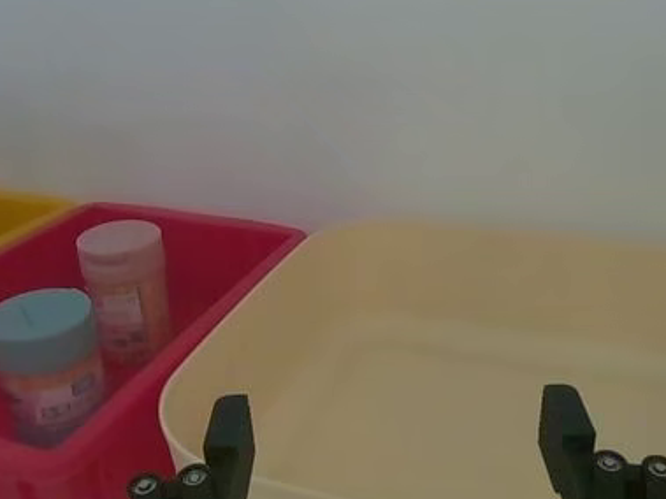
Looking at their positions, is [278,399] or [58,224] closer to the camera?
[278,399]

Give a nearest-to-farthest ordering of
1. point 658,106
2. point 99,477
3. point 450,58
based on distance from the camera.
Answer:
1. point 99,477
2. point 658,106
3. point 450,58

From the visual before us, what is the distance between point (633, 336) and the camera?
1.306 feet

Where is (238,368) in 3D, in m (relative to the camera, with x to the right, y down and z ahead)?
(-0.048, 0.060, 0.352)

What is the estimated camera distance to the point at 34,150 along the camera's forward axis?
0.54m

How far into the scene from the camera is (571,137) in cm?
39.6

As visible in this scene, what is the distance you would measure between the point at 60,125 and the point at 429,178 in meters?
0.28

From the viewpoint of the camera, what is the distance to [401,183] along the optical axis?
0.45 m

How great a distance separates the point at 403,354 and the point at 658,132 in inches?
8.00

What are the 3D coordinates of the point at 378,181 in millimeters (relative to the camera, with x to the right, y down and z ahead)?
(30, -44, 454)

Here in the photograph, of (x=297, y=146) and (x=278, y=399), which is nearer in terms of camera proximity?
(x=278, y=399)

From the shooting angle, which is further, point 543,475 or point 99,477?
point 543,475

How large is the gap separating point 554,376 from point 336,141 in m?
0.20

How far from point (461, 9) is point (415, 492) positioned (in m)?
0.27

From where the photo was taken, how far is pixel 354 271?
46.2cm

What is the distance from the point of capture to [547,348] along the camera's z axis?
427 mm

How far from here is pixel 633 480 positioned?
0.459ft

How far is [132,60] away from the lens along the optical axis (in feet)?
1.59

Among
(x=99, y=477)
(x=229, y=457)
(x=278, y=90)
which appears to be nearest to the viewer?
(x=229, y=457)

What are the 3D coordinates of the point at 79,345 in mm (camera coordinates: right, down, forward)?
(-121, 46, 336)

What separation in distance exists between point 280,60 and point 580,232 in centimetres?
21.9

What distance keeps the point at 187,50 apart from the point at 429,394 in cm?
27.5

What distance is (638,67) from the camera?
371 mm
